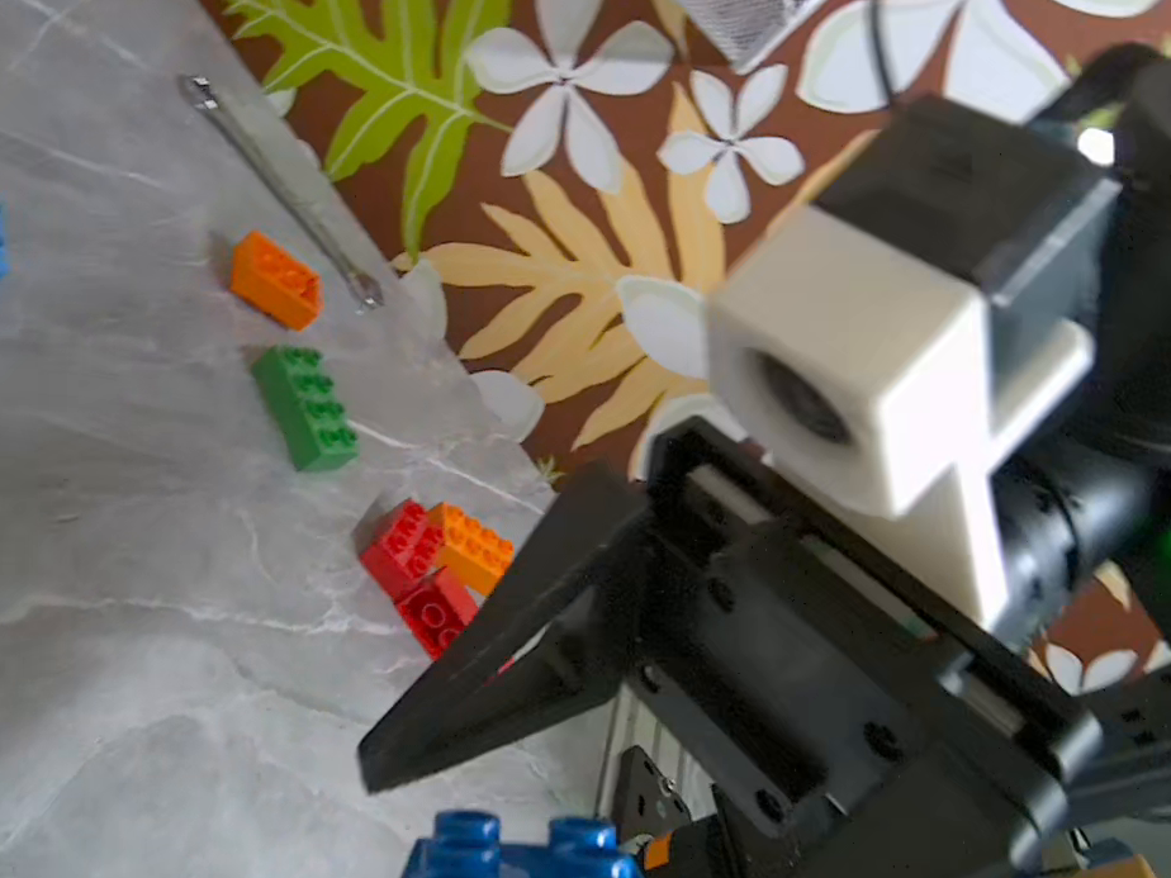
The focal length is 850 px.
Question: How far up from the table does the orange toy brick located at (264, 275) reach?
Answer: 0.023 metres

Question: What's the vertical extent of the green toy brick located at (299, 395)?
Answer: 0.023 metres

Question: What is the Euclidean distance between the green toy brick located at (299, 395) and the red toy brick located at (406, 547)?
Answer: 0.094 metres

